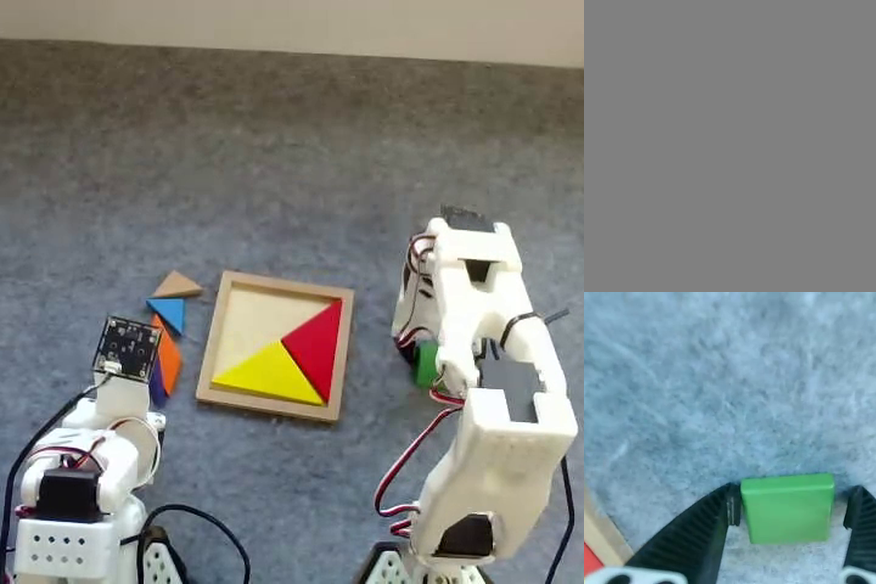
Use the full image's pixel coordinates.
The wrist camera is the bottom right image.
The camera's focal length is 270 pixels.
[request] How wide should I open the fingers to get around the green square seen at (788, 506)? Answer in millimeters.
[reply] 34mm
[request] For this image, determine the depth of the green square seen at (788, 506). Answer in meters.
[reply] 0.108m
